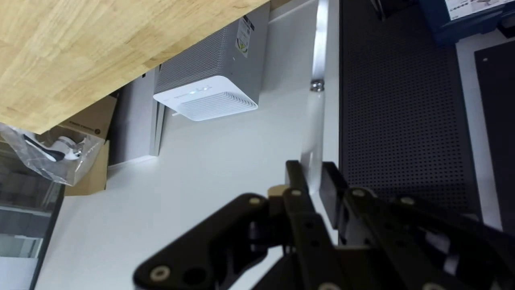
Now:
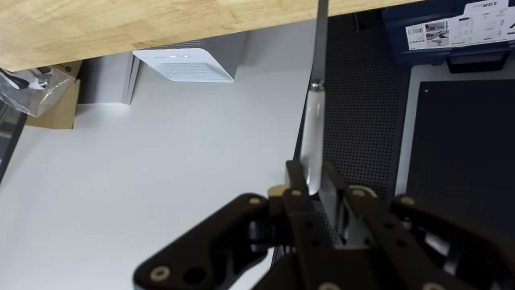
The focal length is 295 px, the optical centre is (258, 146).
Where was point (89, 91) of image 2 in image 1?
[119, 151]
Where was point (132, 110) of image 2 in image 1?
[161, 161]
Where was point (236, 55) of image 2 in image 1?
[257, 78]
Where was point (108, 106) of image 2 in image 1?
[137, 162]
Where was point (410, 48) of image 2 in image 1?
[452, 18]
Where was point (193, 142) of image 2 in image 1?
[226, 180]
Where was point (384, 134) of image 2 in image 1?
[443, 123]
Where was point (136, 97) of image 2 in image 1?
[164, 148]
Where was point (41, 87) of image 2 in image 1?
[75, 156]
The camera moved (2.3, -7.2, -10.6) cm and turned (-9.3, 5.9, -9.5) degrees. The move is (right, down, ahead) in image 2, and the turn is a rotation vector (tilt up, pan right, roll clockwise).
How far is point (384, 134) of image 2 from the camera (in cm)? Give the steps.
Match in image 1: (443, 123)
Lens distortion: small
Corrected for the turn = (443, 123) rotated by (9.3, -5.9, 9.5) degrees = (411, 104)
Parallax in y = 104 − 134 = -30 px
Pixels from centre = 104 − 146 = -42 px
Depth = (focal length × move down − pixels from centre × move ahead) ÷ parallax = (295 × (-7.2) − (-42) × (-10.6)) ÷ (-30) = (-2124 − 445.2) ÷ (-30) = -2569.2 ÷ (-30) = 85.6 cm
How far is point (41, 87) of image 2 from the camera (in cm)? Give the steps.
Match in image 1: (75, 156)
Lens distortion: small
Corrected for the turn = (75, 156) rotated by (9.3, -5.9, 9.5) degrees = (31, 71)
Parallax in y = 71 − 87 = -16 px
Pixels from centre = 71 − 146 = -75 px
Depth = (focal length × move down − pixels from centre × move ahead) ÷ parallax = (295 × (-7.2) − (-75) × (-10.6)) ÷ (-16) = (-2124 − 795) ÷ (-16) = -2919 ÷ (-16) = 182.4 cm
